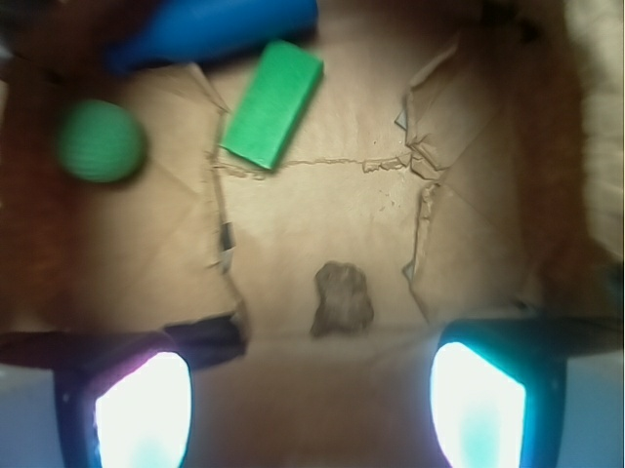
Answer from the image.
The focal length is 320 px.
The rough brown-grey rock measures 2cm across.
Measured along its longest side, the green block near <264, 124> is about 6cm.
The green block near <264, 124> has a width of 3cm.
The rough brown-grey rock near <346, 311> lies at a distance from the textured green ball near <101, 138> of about 14cm.
